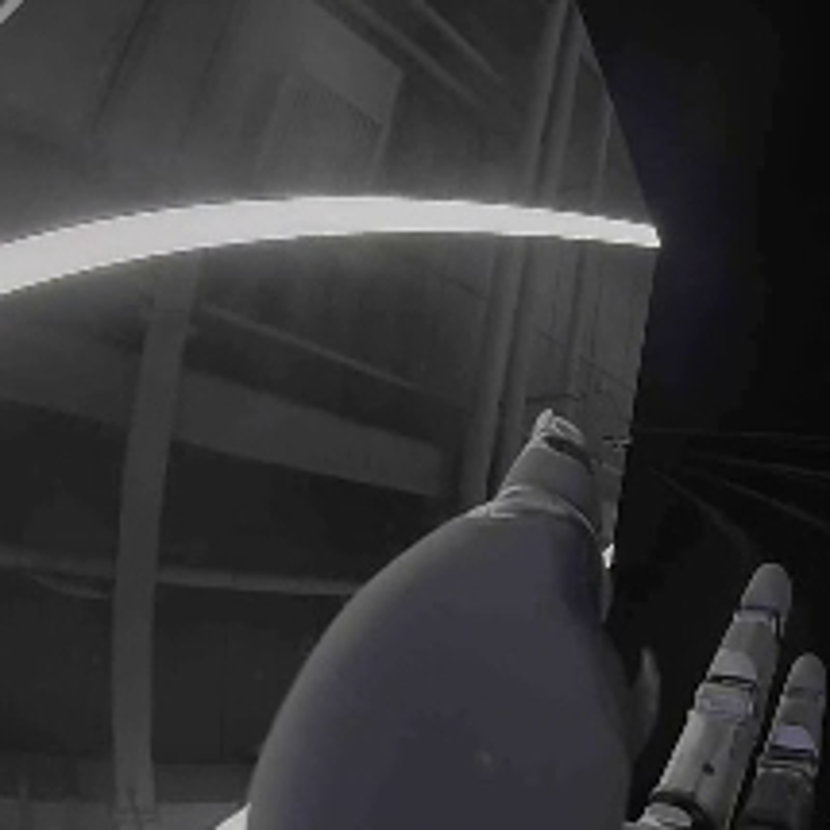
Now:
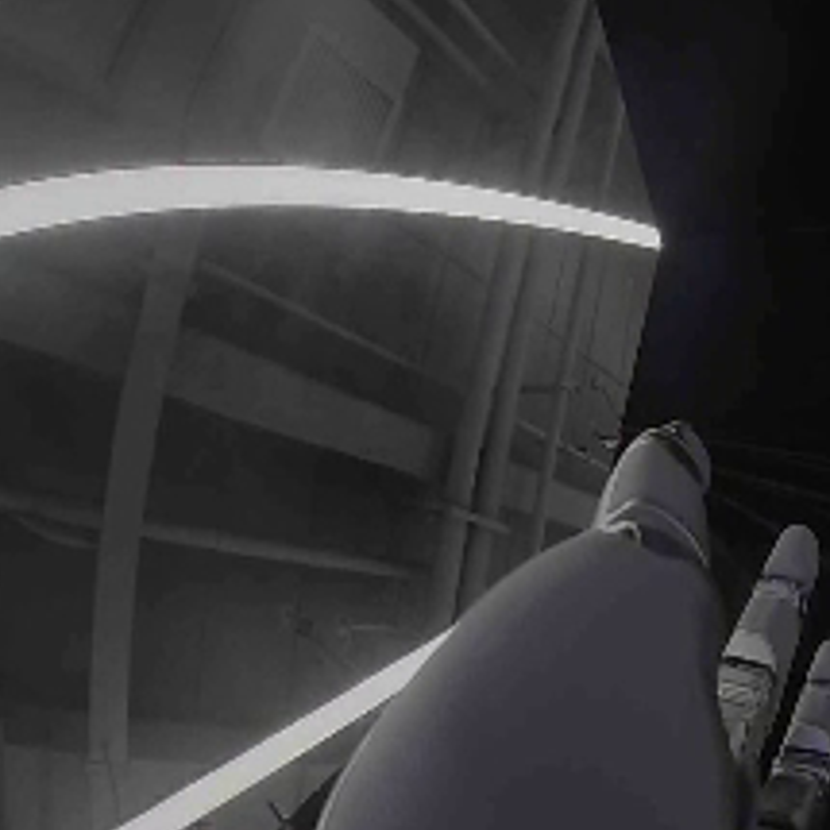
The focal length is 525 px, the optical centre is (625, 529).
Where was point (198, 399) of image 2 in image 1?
[205, 440]
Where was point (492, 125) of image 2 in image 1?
[481, 140]
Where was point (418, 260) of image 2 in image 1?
[416, 281]
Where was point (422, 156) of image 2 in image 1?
[413, 177]
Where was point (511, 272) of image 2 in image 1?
[509, 284]
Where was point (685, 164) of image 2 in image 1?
[678, 157]
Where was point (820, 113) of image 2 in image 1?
[810, 92]
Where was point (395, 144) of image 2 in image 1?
[385, 168]
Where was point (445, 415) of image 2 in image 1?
[453, 433]
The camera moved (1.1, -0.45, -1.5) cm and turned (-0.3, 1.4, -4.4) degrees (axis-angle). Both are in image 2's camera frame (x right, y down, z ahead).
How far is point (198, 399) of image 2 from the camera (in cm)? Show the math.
In image 1: (205, 440)
Lens distortion: too large to triangulate
Estimated depth: about 150.2 cm
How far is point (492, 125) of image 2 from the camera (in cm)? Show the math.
In image 1: (481, 140)
Lens distortion: too large to triangulate
Estimated depth: about 226.2 cm
